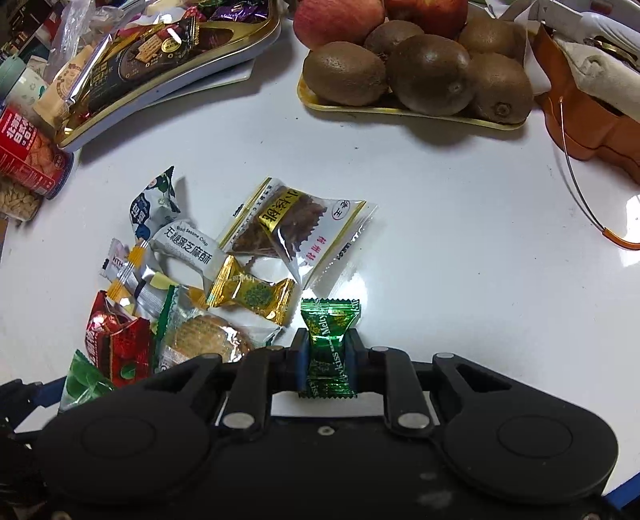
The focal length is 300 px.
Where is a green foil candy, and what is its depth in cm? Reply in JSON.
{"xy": [327, 318], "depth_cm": 14.8}
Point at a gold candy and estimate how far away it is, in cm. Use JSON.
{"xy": [234, 286], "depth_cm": 17.3}
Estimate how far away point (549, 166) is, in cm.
18.0
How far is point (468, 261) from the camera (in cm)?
17.4
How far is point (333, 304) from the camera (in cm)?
15.8
